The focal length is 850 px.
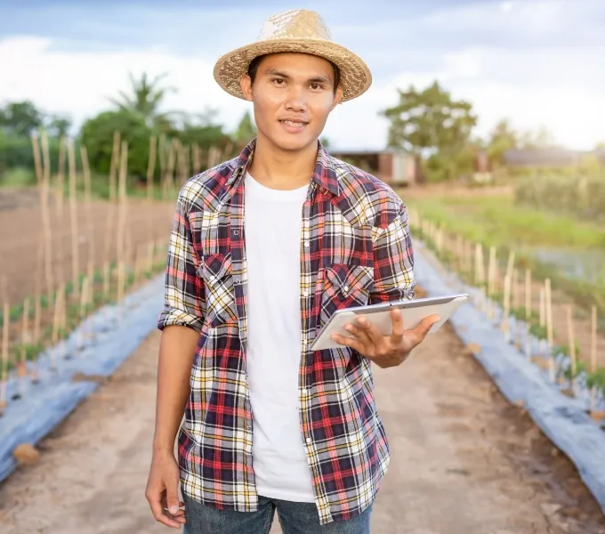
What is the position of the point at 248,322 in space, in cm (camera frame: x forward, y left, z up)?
(134, 9, -9)

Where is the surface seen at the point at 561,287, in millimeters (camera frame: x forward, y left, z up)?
(9094, -2780, -224)

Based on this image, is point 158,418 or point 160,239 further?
point 160,239

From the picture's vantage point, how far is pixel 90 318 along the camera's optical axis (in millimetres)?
5480

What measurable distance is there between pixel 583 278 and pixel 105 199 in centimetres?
1520

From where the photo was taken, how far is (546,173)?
21.2 meters

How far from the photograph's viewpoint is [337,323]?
3.81 feet

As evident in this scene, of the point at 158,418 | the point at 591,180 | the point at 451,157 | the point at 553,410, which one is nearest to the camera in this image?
the point at 158,418

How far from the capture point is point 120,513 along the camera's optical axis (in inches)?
111

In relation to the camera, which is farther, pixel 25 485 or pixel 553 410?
pixel 553 410

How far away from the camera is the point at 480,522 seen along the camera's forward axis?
8.99ft

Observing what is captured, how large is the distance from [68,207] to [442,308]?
1795 centimetres

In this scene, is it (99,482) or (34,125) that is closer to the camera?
(99,482)

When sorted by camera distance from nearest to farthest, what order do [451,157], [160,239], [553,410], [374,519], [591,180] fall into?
[374,519], [553,410], [160,239], [591,180], [451,157]

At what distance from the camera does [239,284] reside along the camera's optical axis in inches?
52.5

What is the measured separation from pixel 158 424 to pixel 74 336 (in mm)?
4043

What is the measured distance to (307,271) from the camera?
1327 mm

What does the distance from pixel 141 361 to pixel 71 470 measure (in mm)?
1770

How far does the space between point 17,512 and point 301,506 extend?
6.10ft

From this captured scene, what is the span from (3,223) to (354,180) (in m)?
14.2

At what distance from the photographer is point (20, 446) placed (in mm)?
3285

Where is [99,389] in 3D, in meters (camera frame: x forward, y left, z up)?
(4.33, 1.04, -0.62)

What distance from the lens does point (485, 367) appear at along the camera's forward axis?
15.3 feet
